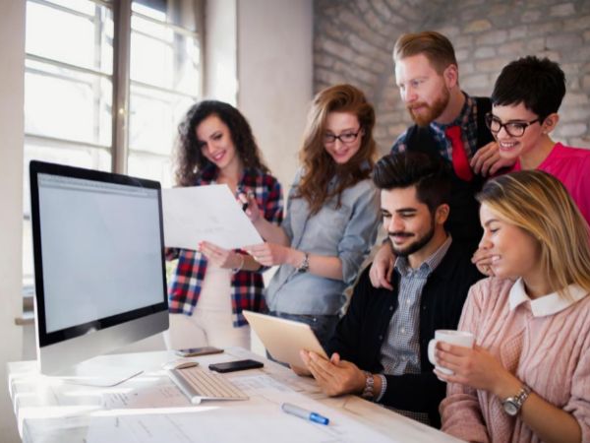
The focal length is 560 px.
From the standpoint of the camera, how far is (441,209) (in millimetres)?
1646

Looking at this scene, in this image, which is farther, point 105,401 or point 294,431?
point 105,401

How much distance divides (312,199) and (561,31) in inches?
97.2

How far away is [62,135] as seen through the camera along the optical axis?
9.04 feet

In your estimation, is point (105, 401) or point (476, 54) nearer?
point (105, 401)

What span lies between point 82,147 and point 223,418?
220cm

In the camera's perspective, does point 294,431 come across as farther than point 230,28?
No

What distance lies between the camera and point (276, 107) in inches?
140

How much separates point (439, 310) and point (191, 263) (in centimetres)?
98

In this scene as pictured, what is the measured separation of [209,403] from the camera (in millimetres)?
1115

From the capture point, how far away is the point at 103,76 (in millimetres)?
2937

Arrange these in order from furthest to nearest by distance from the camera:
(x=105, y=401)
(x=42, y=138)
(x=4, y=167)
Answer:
1. (x=42, y=138)
2. (x=4, y=167)
3. (x=105, y=401)

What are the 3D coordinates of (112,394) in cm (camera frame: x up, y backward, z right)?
(-37, -118, -39)

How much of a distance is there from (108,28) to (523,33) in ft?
8.50

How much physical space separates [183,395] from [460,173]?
44.7 inches

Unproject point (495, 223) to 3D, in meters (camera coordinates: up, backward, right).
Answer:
(-0.01, -1.22, 0.44)

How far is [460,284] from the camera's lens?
153 centimetres

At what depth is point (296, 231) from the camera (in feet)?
6.82

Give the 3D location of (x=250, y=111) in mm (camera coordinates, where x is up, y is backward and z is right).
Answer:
(667, -3377, -272)

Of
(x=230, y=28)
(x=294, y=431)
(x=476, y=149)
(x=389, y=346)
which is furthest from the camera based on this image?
(x=230, y=28)

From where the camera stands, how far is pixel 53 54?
107 inches

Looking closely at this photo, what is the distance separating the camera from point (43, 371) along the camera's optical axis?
1043 millimetres

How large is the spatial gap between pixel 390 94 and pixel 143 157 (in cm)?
196
